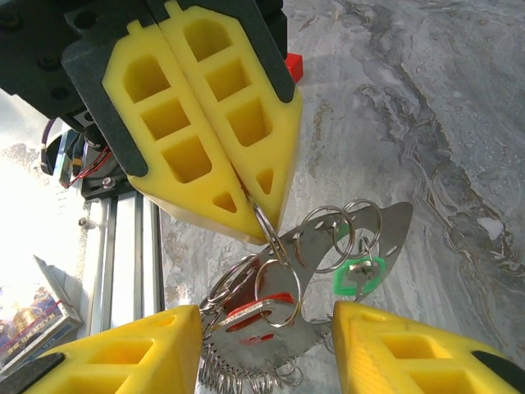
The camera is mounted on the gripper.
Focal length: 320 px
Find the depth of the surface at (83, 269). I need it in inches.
12
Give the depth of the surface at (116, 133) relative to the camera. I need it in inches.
3
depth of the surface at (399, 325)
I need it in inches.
3
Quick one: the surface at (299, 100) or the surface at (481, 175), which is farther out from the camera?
surface at (481, 175)
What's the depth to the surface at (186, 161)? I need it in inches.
3
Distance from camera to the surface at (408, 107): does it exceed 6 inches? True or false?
true
